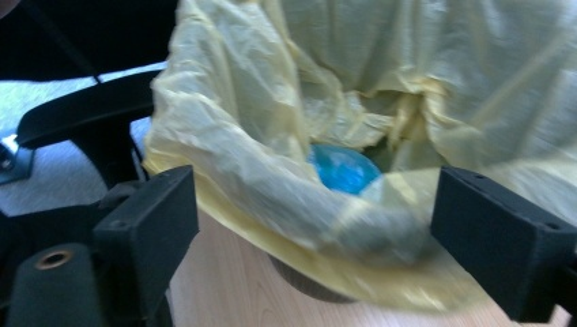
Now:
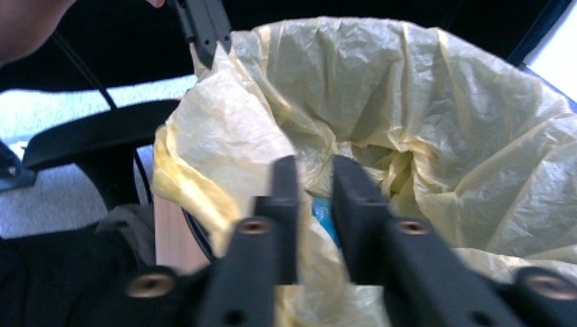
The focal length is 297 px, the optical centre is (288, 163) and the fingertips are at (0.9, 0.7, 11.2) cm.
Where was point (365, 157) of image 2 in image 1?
[372, 106]
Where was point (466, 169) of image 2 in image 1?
[482, 101]
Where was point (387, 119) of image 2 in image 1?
[396, 59]
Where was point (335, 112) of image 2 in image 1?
[341, 57]
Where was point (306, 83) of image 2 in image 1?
[311, 25]
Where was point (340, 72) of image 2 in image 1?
[346, 10]
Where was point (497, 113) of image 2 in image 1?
[517, 36]
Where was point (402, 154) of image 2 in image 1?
[411, 97]
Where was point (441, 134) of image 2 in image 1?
[455, 69]
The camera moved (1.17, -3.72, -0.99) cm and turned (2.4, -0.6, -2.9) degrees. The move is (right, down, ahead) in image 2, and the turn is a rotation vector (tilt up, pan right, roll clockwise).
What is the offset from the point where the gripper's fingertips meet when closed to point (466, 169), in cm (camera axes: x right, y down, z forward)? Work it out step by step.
In image 1: (482, 101)
Lens distortion: small
Without the rotation = (482, 101) rotated by (-2.4, 0.6, 2.9) degrees = (488, 123)
Disparity in y = 123 - 169 = -46 px
Pixels from centre = 123 - 163 = -40 px
Depth = (focal length · move down - pixels from centre · move ahead) / disparity = (297 · (-3.72) - (-40) · (-0.99)) / (-46) = (-1104.84 - 39.6) / (-46) = -1144.44 / (-46) = 24.9 cm
Right of the camera ≈ 15.1 cm
Down from the camera ≈ 0.6 cm
Offset = (right, down, depth) - fingertips = (15.1, 0.6, 24.9) - (0.9, 0.7, 11.2) = (14.2, -0.1, 13.7) cm
Would the fingertips close on that exact spot? no
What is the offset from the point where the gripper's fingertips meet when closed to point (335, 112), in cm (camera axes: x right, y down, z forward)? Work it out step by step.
In image 1: (341, 57)
Lens distortion: small
Without the rotation = (341, 57) rotated by (-2.4, 0.6, 2.9) degrees = (348, 73)
Disparity in y = 73 - 112 = -39 px
Pixels from centre = 73 - 163 = -90 px
Depth = (focal length · move down - pixels from centre · move ahead) / disparity = (297 · (-3.72) - (-90) · (-0.99)) / (-39) = (-1104.84 - 89.1) / (-39) = -1193.94 / (-39) = 30.6 cm
Right of the camera = (x - centre x) · depth / focal length = (335 - 288) · 30.6 / 297 = 4.8 cm
Down from the camera = (y - centre y) · depth / focal length = (112 - 163) · 30.6 / 297 = -5.3 cm
Offset = (right, down, depth) - fingertips = (4.8, -5.3, 30.6) - (0.9, 0.7, 11.2) = (3.9, -6.0, 19.4) cm
Would the fingertips close on that exact spot? no
